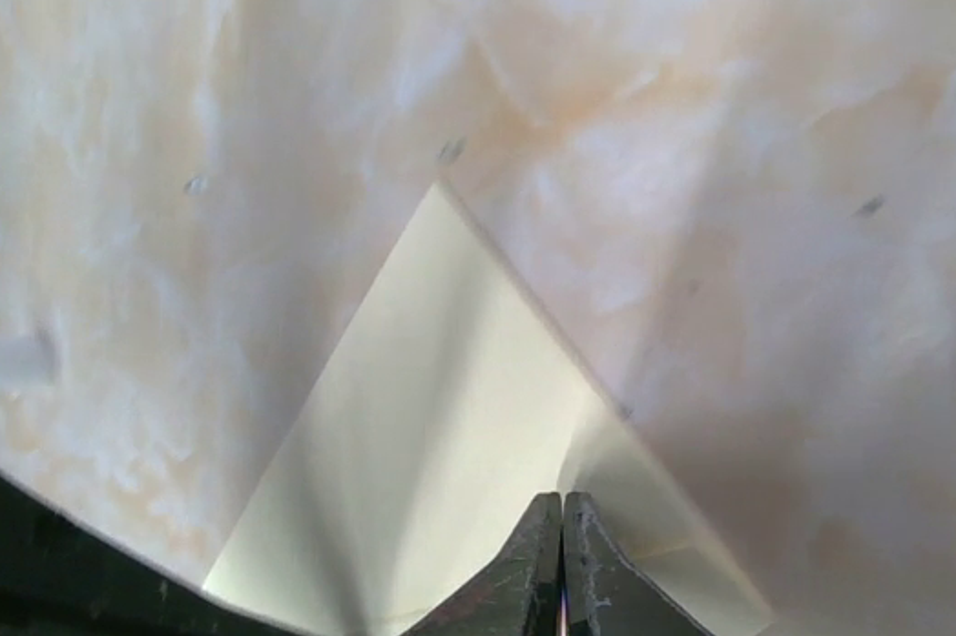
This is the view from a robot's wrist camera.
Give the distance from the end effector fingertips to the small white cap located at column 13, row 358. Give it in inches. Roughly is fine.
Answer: 10
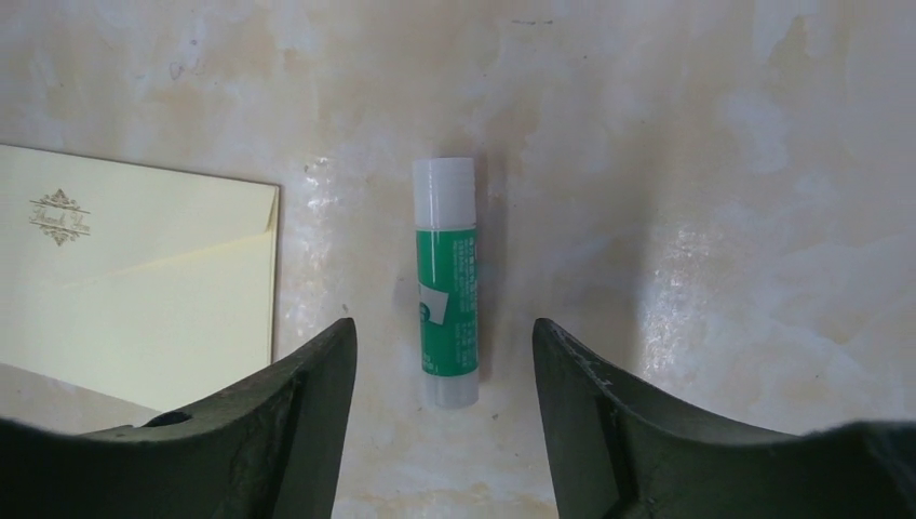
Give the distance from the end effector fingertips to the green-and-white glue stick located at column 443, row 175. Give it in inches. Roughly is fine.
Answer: 2
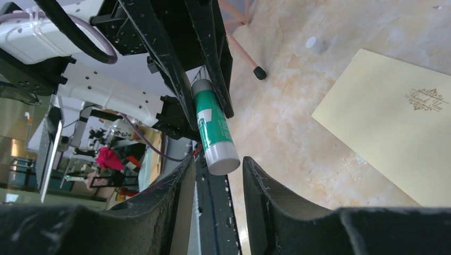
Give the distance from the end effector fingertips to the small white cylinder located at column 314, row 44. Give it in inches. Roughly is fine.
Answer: 12
